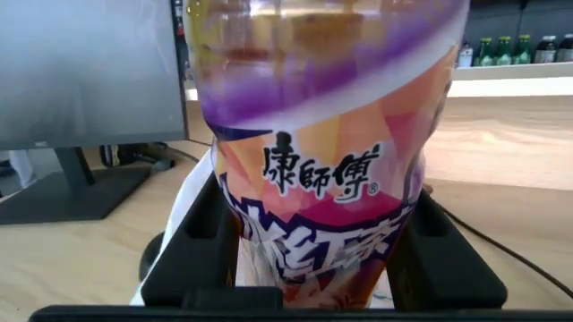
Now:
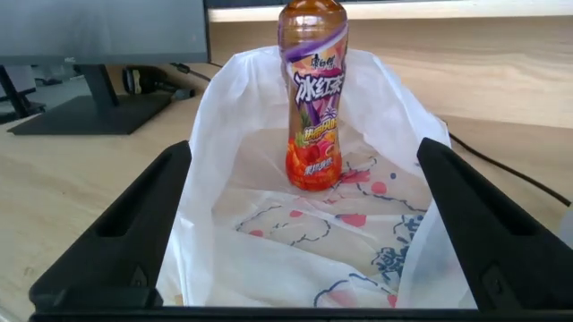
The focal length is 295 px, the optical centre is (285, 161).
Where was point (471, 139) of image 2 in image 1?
[458, 206]
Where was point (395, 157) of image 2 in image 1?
hidden
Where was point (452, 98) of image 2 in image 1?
[433, 162]
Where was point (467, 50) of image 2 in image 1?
[442, 117]
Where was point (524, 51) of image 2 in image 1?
[495, 117]
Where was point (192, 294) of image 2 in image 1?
out of view
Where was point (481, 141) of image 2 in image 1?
[468, 208]
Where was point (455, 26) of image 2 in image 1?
hidden
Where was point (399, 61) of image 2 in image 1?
hidden
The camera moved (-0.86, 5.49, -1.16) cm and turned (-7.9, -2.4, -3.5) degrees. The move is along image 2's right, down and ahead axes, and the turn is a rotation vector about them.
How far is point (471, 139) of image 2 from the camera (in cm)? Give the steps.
Match in image 1: (458, 206)
Lens distortion: small
Corrected for the turn = (458, 206) rotated by (7.9, 2.4, 3.5) degrees = (471, 177)
Parallax in y = 177 − 139 = 38 px
Pixels from centre = 177 − 161 = 16 px
Depth = (focal length × move down − pixels from centre × move ahead) / parallax = (295 × 5.49 − 16 × (-1.16)) / 38 = (1619.55 − (-18.56)) / 38 = 1638.11 / 38 = 43.1 cm
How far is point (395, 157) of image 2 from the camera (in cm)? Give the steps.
Match in image 1: hidden, so can't triangulate
Depth by eye ≈ 32.8 cm
